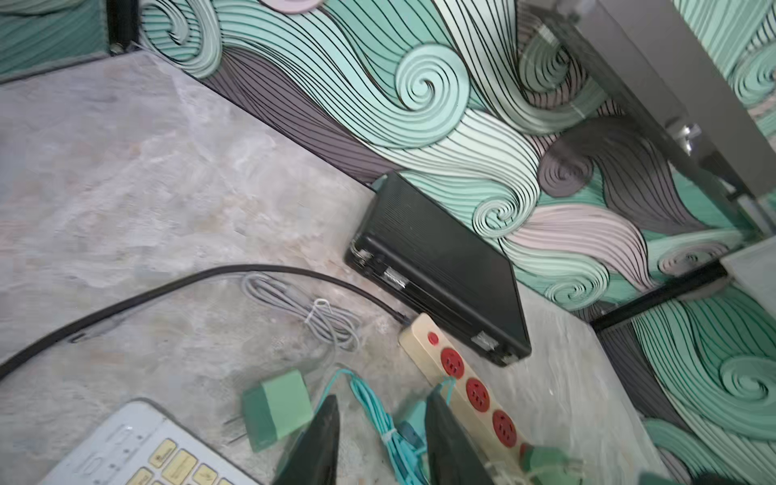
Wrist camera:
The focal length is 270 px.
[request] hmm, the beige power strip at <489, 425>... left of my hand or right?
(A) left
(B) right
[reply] (B) right
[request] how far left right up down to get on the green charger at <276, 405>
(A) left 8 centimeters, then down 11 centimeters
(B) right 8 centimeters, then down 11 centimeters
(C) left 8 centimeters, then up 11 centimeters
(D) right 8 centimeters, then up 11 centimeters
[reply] (A) left 8 centimeters, then down 11 centimeters
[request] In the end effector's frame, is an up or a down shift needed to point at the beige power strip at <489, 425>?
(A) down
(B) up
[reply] (A) down
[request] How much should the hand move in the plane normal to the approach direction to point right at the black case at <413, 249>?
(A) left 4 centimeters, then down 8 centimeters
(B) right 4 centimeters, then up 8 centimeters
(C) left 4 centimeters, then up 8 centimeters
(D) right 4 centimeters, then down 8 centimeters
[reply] (D) right 4 centimeters, then down 8 centimeters
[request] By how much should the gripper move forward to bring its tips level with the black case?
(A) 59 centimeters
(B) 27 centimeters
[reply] (B) 27 centimeters
